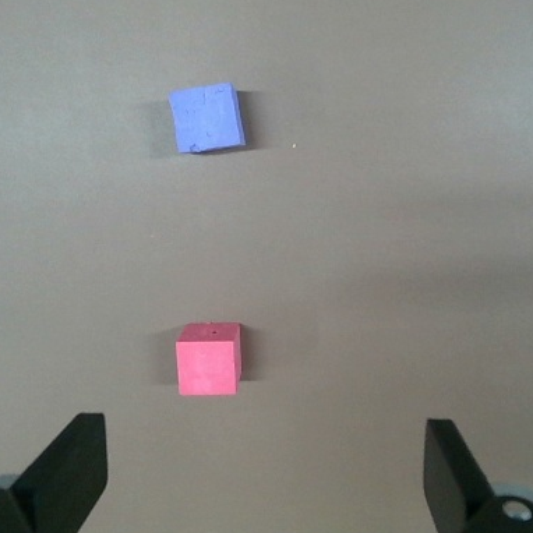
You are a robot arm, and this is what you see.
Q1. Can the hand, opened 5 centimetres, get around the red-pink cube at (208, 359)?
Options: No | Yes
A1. No

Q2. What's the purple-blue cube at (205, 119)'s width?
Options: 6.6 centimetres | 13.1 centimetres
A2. 6.6 centimetres

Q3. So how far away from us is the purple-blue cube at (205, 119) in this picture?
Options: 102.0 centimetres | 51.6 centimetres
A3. 51.6 centimetres

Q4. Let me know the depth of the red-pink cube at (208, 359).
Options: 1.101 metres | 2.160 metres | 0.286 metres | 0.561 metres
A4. 0.561 metres

